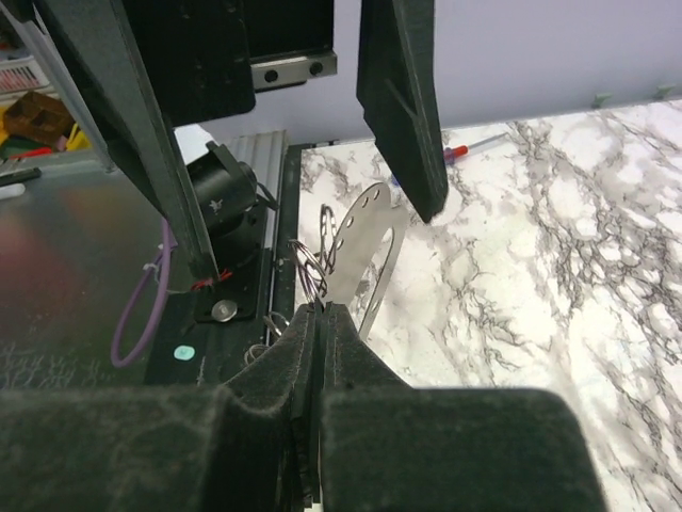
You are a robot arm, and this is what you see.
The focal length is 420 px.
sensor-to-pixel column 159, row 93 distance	15.5 cm
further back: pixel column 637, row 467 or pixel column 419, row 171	Pixel column 637, row 467
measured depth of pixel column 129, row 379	43.2 cm
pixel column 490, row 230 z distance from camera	50.9 cm
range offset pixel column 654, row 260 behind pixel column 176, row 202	33.3 cm
